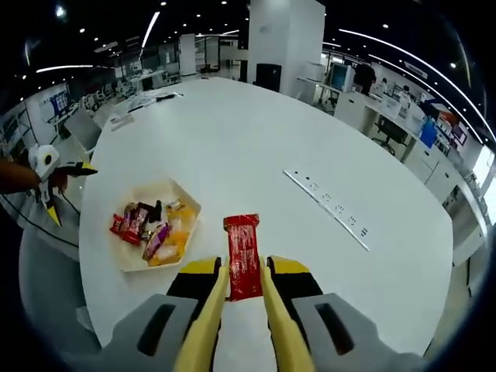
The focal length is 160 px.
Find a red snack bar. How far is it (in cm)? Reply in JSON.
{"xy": [242, 256], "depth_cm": 13.5}
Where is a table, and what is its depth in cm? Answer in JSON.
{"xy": [256, 147], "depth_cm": 49.3}
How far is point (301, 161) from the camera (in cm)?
45.5
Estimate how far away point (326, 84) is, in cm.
184.4
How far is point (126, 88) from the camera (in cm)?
374.7
